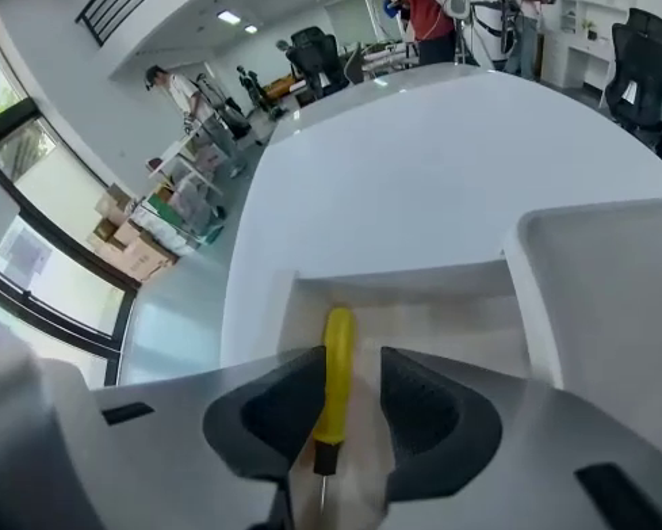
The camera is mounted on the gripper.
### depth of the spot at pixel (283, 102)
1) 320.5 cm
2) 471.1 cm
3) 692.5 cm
2)

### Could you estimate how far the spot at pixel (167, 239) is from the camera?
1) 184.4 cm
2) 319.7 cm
1)

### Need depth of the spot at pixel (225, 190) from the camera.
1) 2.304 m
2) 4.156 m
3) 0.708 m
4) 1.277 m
1)

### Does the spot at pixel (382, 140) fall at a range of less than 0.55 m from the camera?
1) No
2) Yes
2)

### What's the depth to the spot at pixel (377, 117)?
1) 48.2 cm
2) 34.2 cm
2)

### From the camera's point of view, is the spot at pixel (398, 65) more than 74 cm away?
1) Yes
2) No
1)

